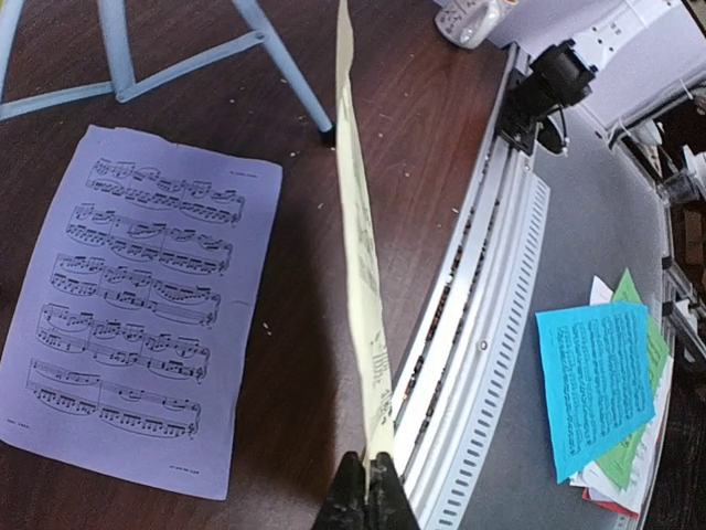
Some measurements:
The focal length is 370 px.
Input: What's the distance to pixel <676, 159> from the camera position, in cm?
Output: Estimated at 87.9 cm.
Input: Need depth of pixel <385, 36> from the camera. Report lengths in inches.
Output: It's roughly 18.0 in from the lens.
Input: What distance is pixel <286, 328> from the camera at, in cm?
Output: About 30.5 cm from the camera.
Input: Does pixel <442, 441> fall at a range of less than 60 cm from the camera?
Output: Yep.
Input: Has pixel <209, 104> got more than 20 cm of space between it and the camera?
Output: Yep.
